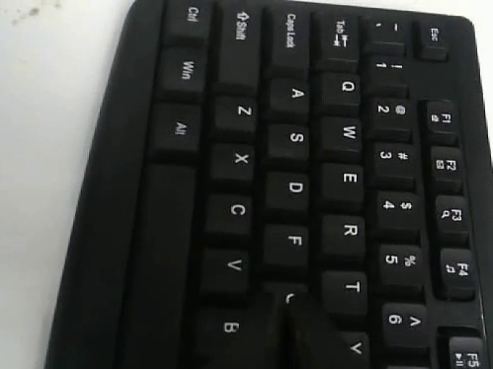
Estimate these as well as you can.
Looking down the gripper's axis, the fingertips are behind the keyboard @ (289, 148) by 0.067 m.
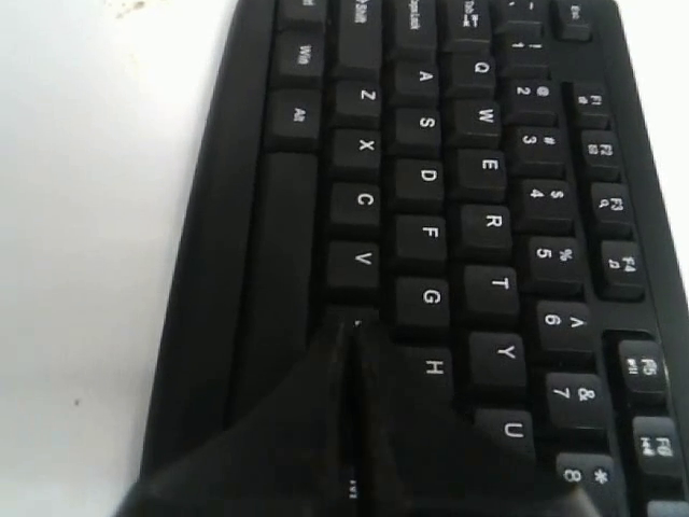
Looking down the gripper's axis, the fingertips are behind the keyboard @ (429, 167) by 0.058 m.
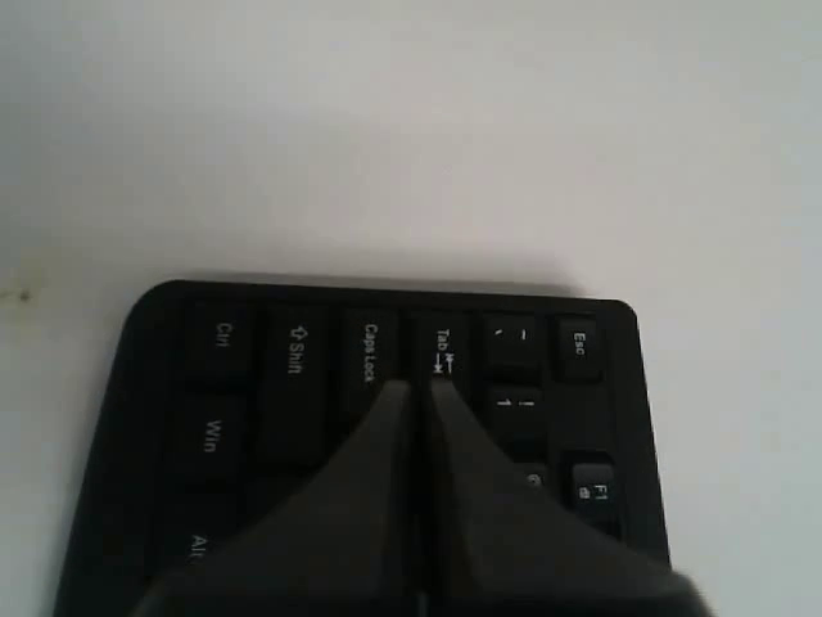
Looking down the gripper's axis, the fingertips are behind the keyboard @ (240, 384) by 0.040 m.
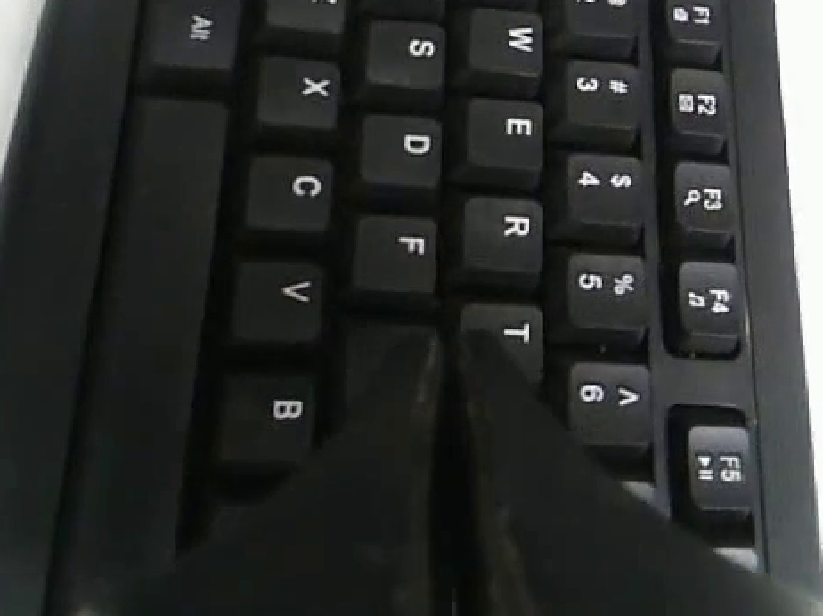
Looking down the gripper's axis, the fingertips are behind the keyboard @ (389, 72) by 0.060 m.
